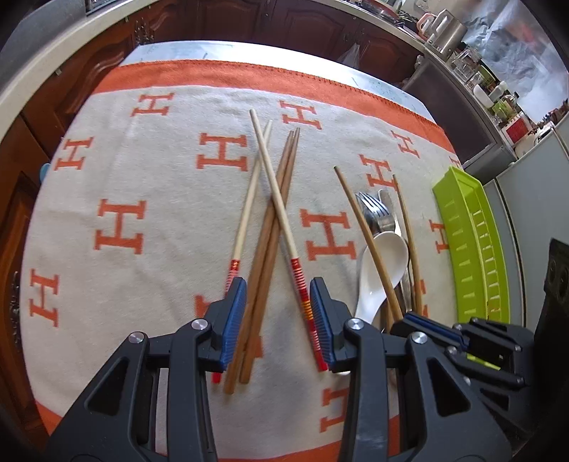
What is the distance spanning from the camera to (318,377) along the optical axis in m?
0.134

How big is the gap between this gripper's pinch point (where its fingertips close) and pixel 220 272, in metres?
0.046

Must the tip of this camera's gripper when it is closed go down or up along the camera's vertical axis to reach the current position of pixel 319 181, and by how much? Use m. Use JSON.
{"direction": "up", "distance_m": 0.075}

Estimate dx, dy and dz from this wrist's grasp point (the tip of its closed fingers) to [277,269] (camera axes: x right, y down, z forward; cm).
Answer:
(0.0, -0.1, 3.1)

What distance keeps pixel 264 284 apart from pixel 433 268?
0.196m

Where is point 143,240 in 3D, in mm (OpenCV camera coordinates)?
(-102, 13, 142)

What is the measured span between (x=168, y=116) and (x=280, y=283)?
0.200 meters

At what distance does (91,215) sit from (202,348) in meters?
0.156

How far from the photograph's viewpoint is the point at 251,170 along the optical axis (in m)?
0.188

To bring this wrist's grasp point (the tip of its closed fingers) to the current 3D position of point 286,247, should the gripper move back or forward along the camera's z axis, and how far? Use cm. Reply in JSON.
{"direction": "forward", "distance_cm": 3.8}

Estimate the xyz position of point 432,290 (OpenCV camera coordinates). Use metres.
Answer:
(0.171, 0.074, 0.191)

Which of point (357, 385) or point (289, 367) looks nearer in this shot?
point (357, 385)

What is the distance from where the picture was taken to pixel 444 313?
0.184 meters

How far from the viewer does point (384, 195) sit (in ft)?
0.702

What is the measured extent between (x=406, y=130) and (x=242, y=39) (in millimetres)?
815

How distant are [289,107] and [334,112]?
0.063 m

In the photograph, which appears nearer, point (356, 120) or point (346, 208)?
point (346, 208)

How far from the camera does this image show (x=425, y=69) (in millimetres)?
662

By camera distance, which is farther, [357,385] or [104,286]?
[104,286]

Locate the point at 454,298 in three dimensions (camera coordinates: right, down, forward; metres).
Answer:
(0.219, 0.094, 0.195)

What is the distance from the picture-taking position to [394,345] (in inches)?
2.65

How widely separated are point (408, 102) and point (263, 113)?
0.375 m

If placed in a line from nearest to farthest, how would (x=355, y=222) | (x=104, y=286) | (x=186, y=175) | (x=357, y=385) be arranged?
(x=357, y=385) < (x=104, y=286) < (x=186, y=175) < (x=355, y=222)

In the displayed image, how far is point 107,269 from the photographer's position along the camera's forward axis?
0.125m

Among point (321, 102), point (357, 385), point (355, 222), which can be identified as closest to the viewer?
point (357, 385)

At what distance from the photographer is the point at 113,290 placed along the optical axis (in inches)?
4.79

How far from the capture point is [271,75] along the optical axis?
0.852ft
